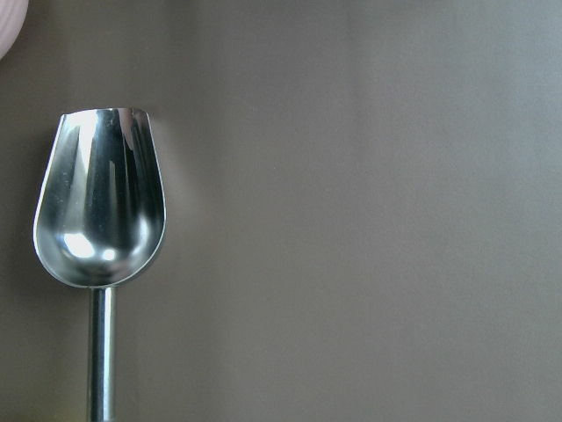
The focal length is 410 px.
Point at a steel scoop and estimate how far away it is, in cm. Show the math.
Pixel: (100, 215)
Edge pixels: (34, 246), (140, 271)
Size in the image = sqrt((140 - 34)^2 + (271 - 246)^2) = 109 px
Physical size: about 7.8 cm
Distance = focal length * physical size / size in the image = 410 * 7.8 / 109 = 29.3 cm
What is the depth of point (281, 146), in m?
0.340
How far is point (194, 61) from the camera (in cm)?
34.1
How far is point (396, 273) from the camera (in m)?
0.339
